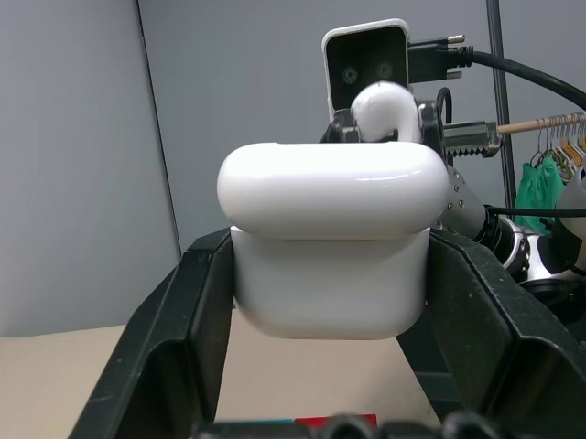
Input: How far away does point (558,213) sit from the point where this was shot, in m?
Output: 0.276
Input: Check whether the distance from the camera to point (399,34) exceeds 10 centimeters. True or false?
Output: True.
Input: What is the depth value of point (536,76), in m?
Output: 0.208
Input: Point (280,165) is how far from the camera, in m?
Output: 0.077
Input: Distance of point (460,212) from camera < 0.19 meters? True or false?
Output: False.
